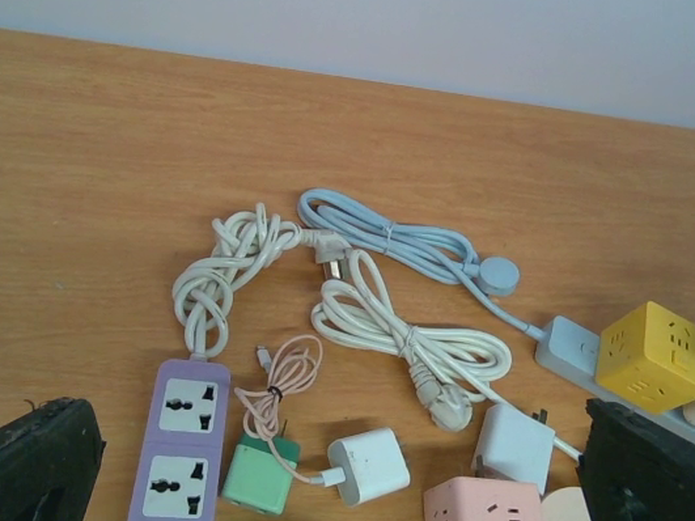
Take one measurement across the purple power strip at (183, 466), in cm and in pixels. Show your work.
Physical size ≈ 4.8 cm
Opposite edges: (140, 461), (219, 471)
Size in pixels = √((219 - 140)² + (471 - 461)²) = 80 px
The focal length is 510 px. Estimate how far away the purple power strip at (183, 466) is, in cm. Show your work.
Distance from the camera = focal length × physical size / size in pixels = 510 × 4.8 / 80 = 30.6 cm
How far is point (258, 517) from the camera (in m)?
0.333
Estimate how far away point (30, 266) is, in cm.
39.2
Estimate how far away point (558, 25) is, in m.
0.610
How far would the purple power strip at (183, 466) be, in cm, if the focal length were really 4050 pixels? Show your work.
Distance from the camera = focal length × physical size / size in pixels = 4050 × 4.8 / 80 = 243.0 cm
